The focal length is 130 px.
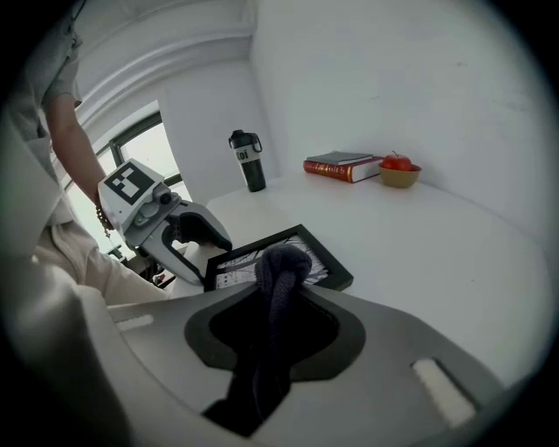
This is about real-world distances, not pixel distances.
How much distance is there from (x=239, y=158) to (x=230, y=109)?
4.248 ft

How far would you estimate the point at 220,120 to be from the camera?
1144 mm

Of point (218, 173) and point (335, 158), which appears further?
point (218, 173)

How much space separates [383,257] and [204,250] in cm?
28.1

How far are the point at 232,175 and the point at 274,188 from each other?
1185mm

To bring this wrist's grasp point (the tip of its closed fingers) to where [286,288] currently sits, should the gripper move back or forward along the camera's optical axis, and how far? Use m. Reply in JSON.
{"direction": "back", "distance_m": 0.019}

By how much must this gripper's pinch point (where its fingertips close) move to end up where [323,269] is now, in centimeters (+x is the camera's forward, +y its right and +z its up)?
(2.6, 5.4, 0.1)

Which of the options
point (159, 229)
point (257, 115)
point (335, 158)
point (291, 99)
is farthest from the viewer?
point (257, 115)

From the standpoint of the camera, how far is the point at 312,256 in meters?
0.15

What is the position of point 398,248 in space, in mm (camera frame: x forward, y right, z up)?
(134, 152, -36)

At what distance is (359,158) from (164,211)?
490mm

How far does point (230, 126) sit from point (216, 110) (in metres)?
0.24

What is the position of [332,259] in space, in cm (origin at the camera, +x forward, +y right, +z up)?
(13.9, 5.9, -4.4)

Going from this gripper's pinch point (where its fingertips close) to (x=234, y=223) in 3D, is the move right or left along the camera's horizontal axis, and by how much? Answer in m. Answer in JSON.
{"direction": "left", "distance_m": 0.097}

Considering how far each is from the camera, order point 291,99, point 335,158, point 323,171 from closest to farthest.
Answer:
point 335,158 → point 323,171 → point 291,99

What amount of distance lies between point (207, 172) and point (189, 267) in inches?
59.33

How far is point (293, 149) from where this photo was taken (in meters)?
0.95

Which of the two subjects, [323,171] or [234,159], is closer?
[323,171]

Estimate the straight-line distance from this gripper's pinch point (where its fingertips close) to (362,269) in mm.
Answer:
102

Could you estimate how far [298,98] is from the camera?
60.4cm

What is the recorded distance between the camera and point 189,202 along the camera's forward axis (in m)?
0.20

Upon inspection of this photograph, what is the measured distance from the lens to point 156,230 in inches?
5.58

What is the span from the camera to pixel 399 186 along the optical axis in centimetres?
25.1

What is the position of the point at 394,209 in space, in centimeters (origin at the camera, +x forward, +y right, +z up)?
(20.1, 21.4, 2.2)

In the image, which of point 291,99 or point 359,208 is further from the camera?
point 291,99

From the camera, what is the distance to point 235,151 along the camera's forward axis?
39.2cm

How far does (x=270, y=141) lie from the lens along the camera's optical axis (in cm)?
139.1
